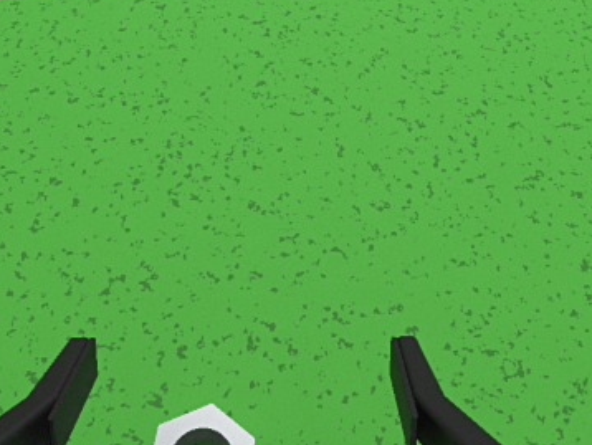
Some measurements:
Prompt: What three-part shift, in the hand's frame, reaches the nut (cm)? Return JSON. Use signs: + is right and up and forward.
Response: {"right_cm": -2.0, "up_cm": -4.1, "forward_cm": 2.6}

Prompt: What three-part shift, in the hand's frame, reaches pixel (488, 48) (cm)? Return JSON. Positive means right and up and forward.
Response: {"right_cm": 9.5, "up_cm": 4.4, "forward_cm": 16.9}

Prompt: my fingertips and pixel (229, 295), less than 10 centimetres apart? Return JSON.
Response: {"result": true}

